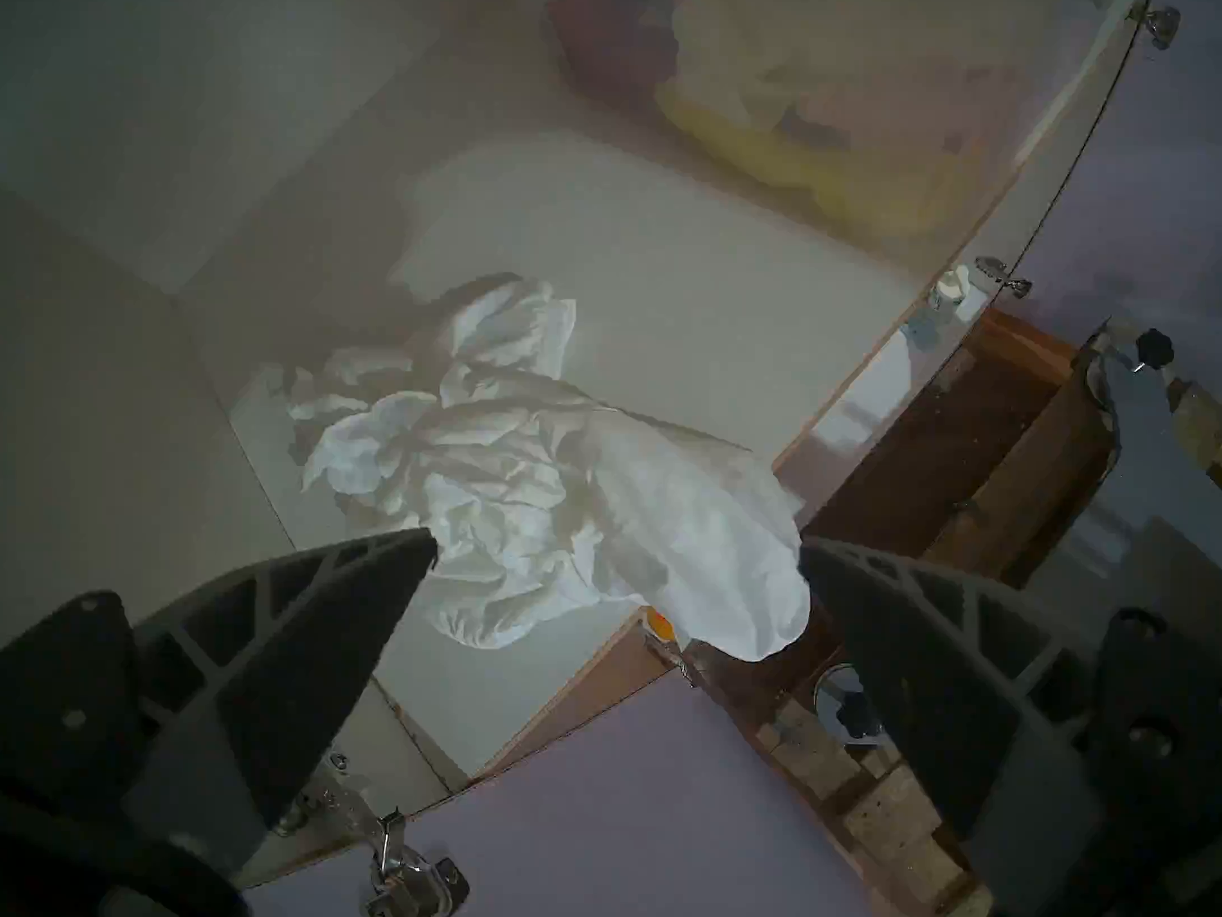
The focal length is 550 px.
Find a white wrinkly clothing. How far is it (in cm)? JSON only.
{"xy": [563, 495], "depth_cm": 26.0}
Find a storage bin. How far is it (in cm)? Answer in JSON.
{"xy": [757, 26], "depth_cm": 24.7}
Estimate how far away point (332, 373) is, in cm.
34.5
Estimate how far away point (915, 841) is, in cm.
63.2
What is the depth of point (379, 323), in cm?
39.7
